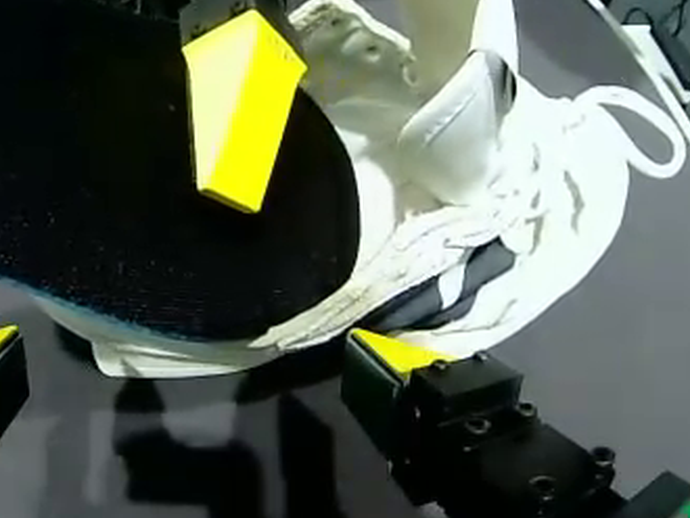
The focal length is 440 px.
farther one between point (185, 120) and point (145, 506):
point (145, 506)
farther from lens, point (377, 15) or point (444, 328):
point (377, 15)
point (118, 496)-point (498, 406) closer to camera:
point (498, 406)
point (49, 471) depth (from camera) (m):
0.158
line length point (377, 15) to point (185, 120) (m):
0.262
